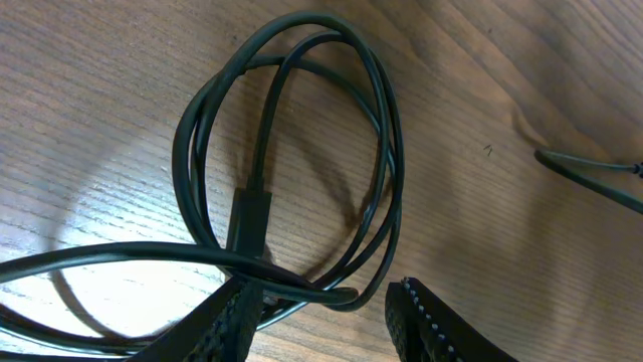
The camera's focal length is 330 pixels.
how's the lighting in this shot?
it's fairly dim overall, with a bright patch of glare on the left side of the surface.
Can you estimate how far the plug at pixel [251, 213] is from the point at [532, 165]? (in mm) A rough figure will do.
roughly 179 millimeters
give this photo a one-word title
cable
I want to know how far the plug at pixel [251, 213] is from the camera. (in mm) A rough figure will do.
I'd estimate 149 millimeters.
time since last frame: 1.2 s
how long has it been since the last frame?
it's been 1.2 seconds since the last frame.
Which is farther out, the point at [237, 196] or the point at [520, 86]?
The point at [520, 86] is the farther one.
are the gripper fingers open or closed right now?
open
